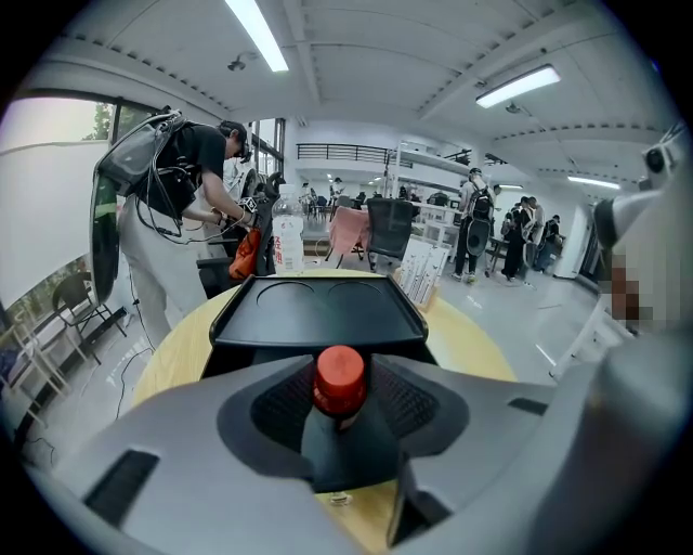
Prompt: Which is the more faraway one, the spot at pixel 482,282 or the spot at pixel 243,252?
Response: the spot at pixel 482,282

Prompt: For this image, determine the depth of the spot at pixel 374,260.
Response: 2.45 m

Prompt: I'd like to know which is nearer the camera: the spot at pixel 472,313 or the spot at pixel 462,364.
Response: the spot at pixel 462,364

